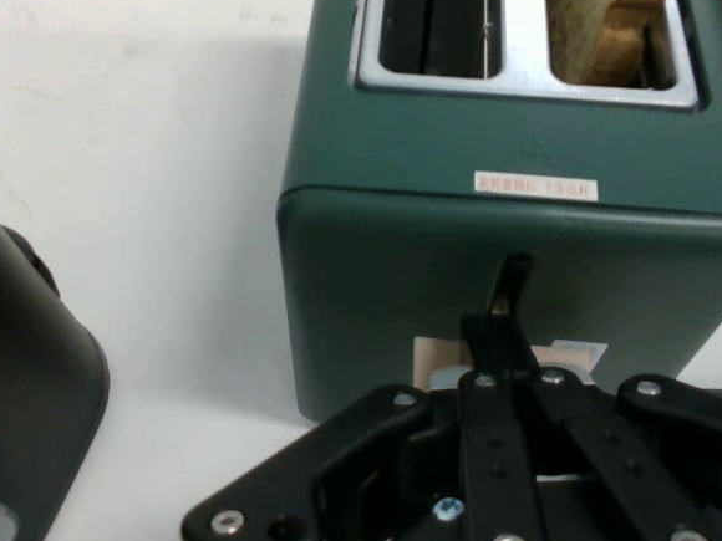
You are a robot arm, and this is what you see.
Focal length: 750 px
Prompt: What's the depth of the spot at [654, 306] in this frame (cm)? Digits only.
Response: 20.6

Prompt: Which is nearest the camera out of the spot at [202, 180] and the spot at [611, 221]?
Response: spot at [611, 221]

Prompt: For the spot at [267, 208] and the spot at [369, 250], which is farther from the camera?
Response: spot at [267, 208]

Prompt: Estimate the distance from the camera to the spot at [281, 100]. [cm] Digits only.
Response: 42.5

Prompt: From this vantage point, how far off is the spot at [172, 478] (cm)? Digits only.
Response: 30.7

